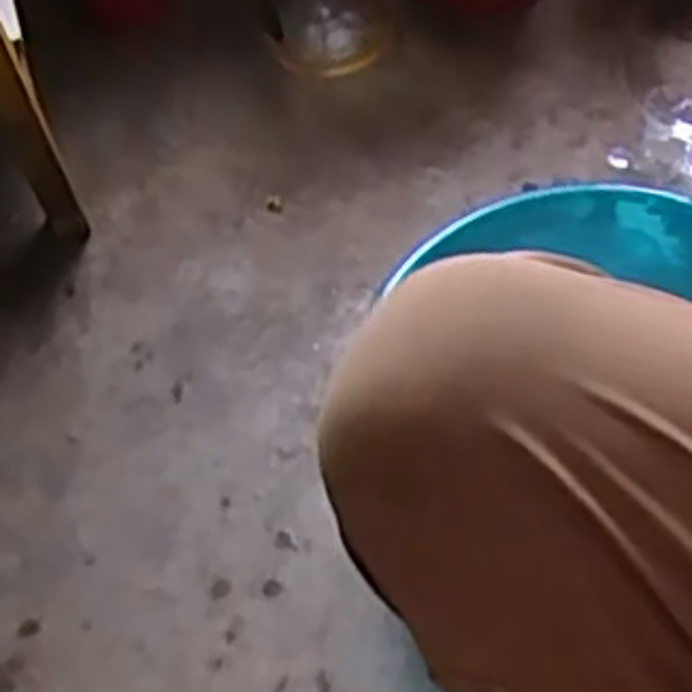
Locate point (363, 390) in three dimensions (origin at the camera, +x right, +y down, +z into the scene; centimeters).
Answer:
(0.6, 1.4, 39.8)

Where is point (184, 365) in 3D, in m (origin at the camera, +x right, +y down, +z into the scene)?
(-0.124, 0.013, 0.978)

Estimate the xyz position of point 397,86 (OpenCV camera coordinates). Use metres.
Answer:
(0.047, -0.245, 1.138)

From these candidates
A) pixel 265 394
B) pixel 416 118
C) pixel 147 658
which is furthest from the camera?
pixel 416 118

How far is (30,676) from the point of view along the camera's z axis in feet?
2.78

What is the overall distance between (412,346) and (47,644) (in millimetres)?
546

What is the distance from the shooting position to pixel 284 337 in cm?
99.5

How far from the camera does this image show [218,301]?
1.00 meters

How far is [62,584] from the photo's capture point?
0.88 metres

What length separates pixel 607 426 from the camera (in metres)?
0.37

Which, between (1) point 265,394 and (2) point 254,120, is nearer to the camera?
(1) point 265,394

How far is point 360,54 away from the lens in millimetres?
1183

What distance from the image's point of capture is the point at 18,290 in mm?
1096

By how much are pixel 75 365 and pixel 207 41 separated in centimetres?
36.6

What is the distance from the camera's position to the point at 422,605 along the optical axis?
0.41 metres

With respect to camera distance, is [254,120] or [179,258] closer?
[179,258]

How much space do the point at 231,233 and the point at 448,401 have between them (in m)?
0.68

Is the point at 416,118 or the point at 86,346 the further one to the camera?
the point at 416,118

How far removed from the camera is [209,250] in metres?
1.03

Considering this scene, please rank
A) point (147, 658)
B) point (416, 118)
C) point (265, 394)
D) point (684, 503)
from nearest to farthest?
point (684, 503) → point (147, 658) → point (265, 394) → point (416, 118)

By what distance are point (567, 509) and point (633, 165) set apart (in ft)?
2.35

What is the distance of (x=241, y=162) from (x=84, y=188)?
14.2 cm

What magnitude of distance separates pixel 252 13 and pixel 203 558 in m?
0.55
